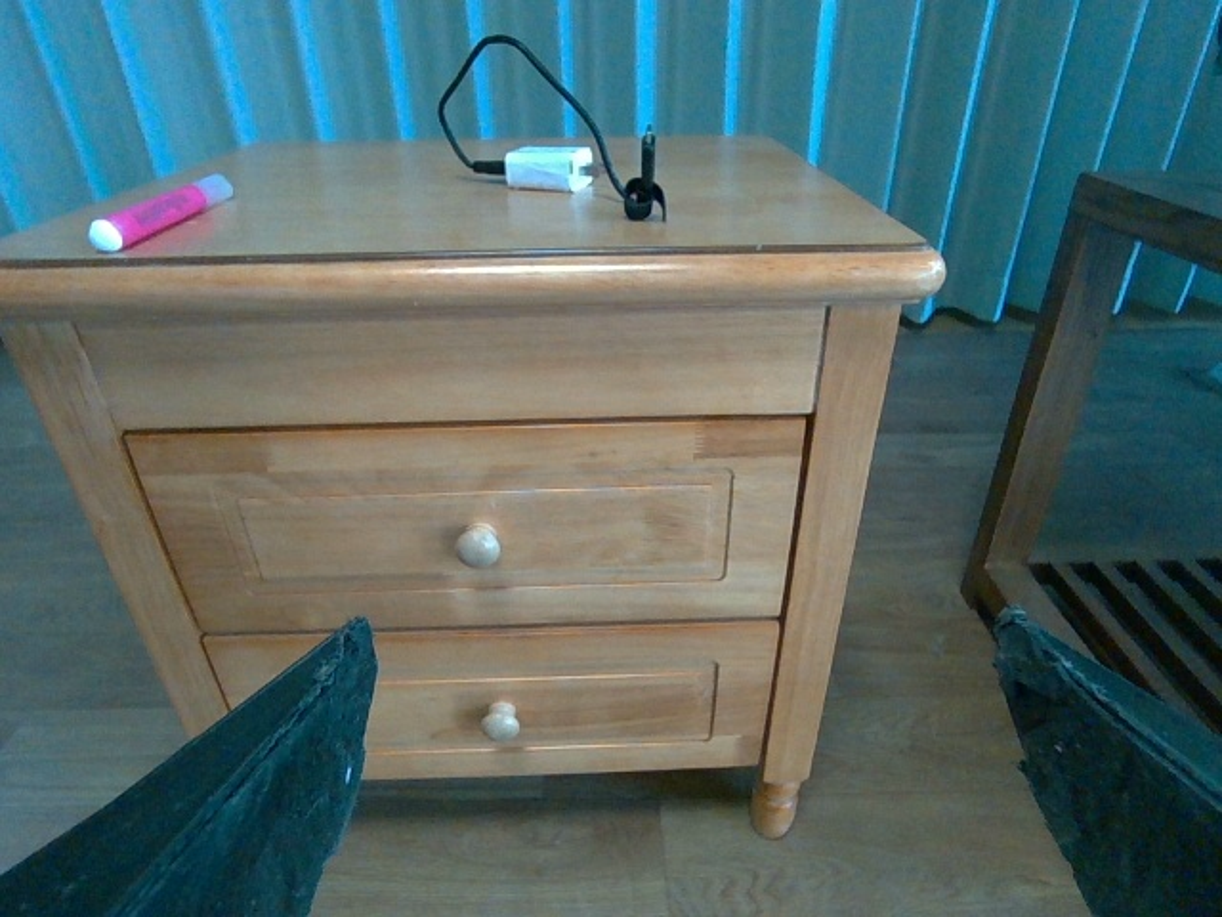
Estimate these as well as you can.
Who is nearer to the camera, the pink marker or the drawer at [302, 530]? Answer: pink marker
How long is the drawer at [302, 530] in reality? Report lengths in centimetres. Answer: 37
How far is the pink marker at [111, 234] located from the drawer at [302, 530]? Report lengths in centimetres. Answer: 18
